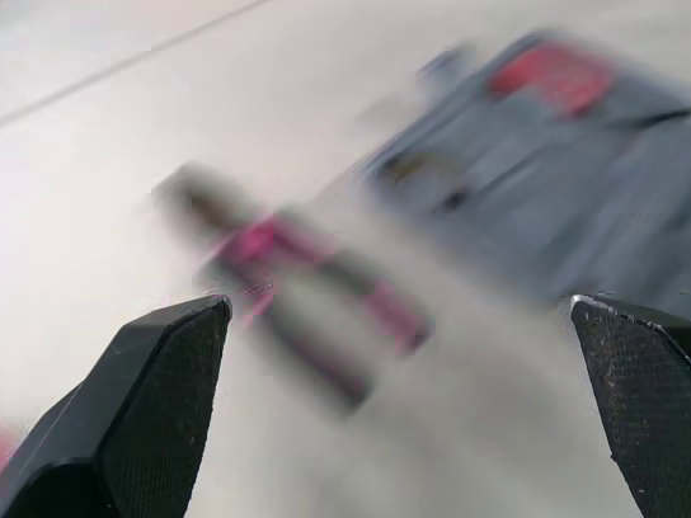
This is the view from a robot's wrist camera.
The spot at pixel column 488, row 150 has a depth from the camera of 29.0 centimetres.
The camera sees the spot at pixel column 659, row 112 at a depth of 31.2 centimetres.
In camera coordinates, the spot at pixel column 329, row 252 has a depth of 24.6 centimetres.
